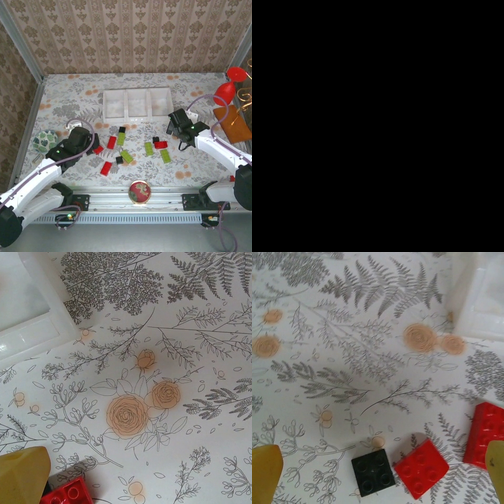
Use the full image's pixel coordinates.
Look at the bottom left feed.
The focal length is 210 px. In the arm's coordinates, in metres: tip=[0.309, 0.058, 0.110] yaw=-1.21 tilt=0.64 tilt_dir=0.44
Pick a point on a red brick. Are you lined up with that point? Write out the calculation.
Red brick: at (67, 494)
Spot straight below the gripper: (157, 436)
Offset right in the picture: about -0.074 m
Offset up in the picture: about -0.044 m
Picture right, in the arm's axes = (cos(yaw), sin(yaw)) = (cos(-1.21), sin(-1.21)) = (0.353, -0.936)
Picture up, in the arm's axes = (-sin(yaw), cos(yaw)) = (0.936, 0.353)
Move = offset right * picture right + offset up * picture up = -0.074 * (0.353, -0.936) + (-0.044) * (0.936, 0.353) = (-0.067, 0.054) m
Target = tip + move = (0.309, 0.058) + (-0.067, 0.054) = (0.242, 0.112) m
Distance to move = sqrt((-0.067)^2 + 0.054^2) = 0.086 m
Lined up (within 0.02 m)? 0.086 >= 0.02, so no
